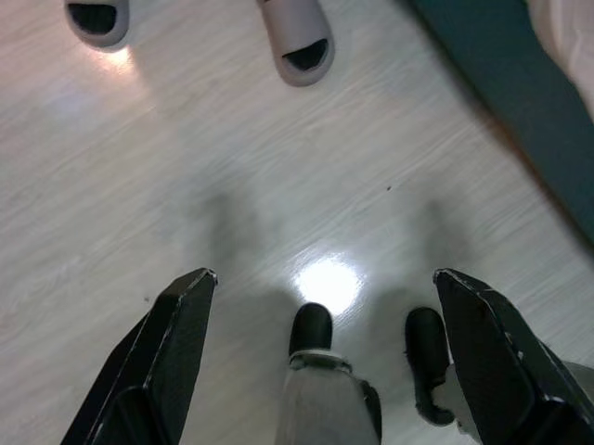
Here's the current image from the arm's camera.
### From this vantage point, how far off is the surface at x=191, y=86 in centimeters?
About 68.6 centimeters.

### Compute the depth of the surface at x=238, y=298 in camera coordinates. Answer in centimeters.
About 64.8 centimeters.

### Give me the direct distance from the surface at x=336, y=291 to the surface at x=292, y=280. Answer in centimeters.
About 7.8 centimeters.

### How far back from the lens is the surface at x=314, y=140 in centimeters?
About 67.4 centimeters.

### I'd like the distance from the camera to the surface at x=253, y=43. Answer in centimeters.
About 70.0 centimeters.

